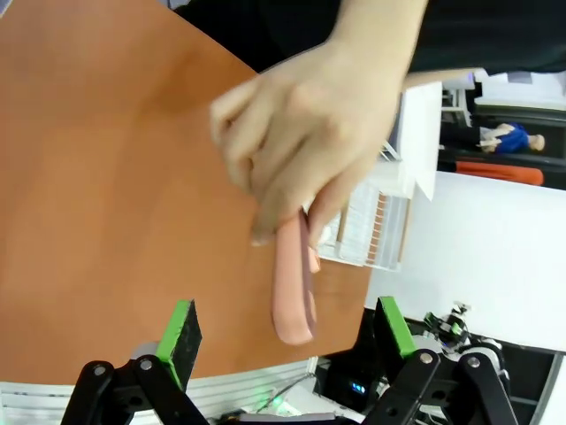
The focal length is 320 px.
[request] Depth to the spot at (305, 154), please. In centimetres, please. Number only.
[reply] 21.4
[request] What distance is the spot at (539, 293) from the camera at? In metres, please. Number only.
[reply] 1.192
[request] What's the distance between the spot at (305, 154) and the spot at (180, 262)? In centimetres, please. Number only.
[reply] 35.9
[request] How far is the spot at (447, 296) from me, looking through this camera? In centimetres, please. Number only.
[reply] 150.1
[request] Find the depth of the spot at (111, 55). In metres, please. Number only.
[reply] 0.365
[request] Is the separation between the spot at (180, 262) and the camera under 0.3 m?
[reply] no
